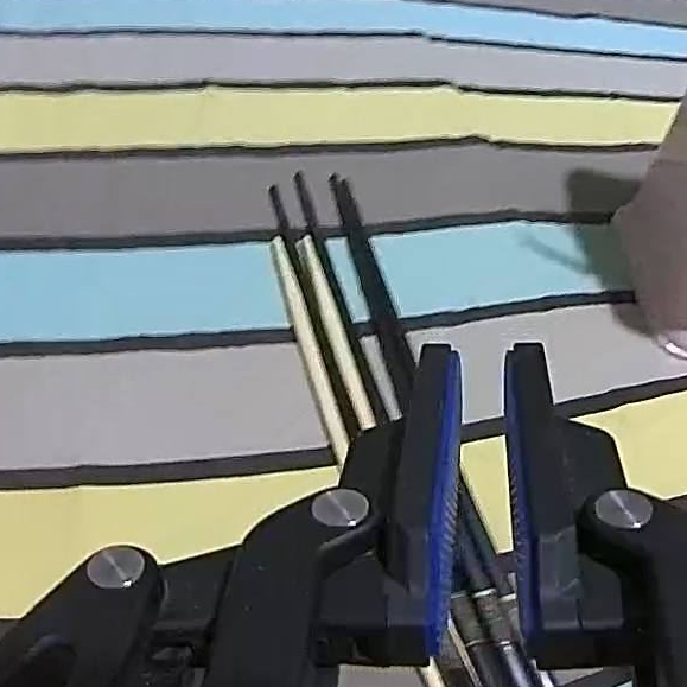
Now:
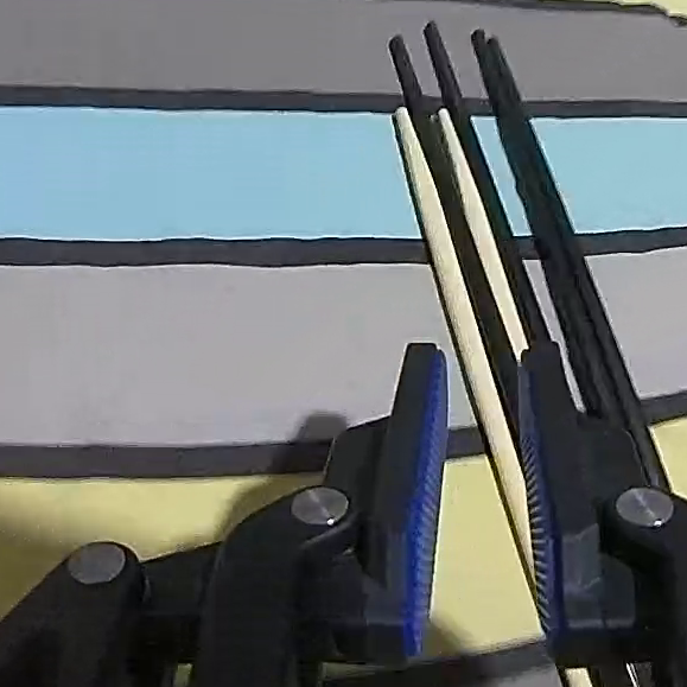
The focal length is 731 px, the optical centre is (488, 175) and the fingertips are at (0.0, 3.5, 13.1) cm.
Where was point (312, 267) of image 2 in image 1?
[217, 350]
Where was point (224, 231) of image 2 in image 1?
[157, 329]
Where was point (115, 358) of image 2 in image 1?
[93, 414]
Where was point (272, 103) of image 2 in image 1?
[185, 241]
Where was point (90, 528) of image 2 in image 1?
[93, 536]
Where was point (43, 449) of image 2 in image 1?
[49, 471]
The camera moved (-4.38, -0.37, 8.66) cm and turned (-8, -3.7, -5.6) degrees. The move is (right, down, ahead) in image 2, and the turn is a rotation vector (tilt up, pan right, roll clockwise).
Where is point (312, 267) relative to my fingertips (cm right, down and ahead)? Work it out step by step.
In image 1: (217, 350)
Lens distortion: too large to triangulate
Depth by eye ≈ 17.5 cm
Right of the camera = (x - centre x) * depth / focal length = (312 - 488) * 17.5 / 731 = -4.2 cm
Down from the camera = (y - centre y) * depth / focal length = (267 - 175) * 17.5 / 731 = 2.2 cm
From the fingertips = (right, down, depth) - fingertips = (-4.2, 2.2, 17.5) - (0.0, 3.5, 13.1) = (-4.2, -1.3, 4.4) cm
Between the fingers? no
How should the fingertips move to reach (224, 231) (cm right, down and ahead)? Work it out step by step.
In image 1: (157, 329)
Lens distortion: too large to triangulate
Depth by eye ≈ 17.3 cm
Right of the camera ≈ -6.6 cm
Down from the camera ≈ 1.4 cm
From the fingertips = (right, down, depth) - fingertips = (-6.6, 1.4, 17.3) - (0.0, 3.5, 13.1) = (-6.6, -2.1, 4.2) cm
Between the fingers? no
